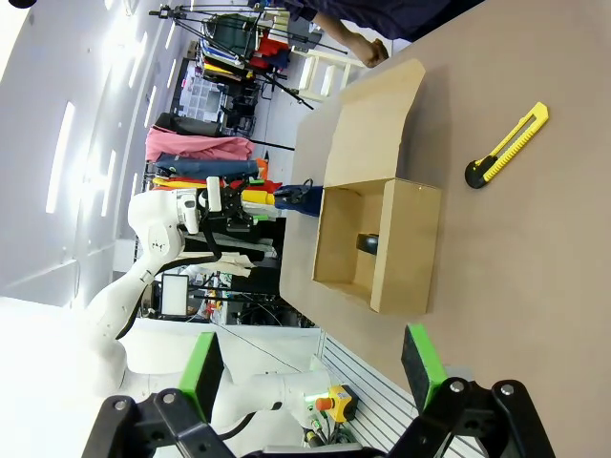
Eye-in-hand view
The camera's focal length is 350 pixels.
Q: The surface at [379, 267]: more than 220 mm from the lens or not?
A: Yes
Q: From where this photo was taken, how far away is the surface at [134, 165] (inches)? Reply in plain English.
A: The z-distance from the camera to the surface at [134, 165] is 227.4 in.
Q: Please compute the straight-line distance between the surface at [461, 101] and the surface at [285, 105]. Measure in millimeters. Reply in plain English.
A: A straight line from the surface at [461, 101] to the surface at [285, 105] would be 4508 mm long.
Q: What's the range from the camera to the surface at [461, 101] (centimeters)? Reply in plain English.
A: The camera sees the surface at [461, 101] at a depth of 43.4 cm.
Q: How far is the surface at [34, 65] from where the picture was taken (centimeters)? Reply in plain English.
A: The surface at [34, 65] lies at roughly 184.1 cm from the camera.
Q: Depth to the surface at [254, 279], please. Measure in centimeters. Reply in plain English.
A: The surface at [254, 279] sits 242.2 cm from the camera.
